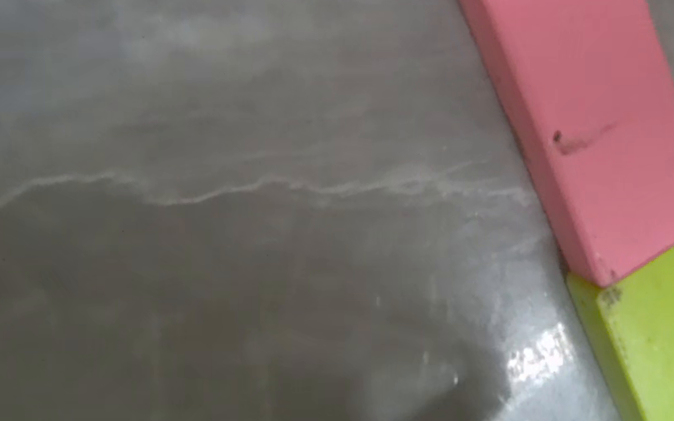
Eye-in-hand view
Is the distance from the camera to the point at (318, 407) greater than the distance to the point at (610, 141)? Yes
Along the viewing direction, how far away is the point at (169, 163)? ~4.1 in
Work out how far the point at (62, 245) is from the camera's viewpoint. ~4.2 in
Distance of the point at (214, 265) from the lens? ~4.2 in
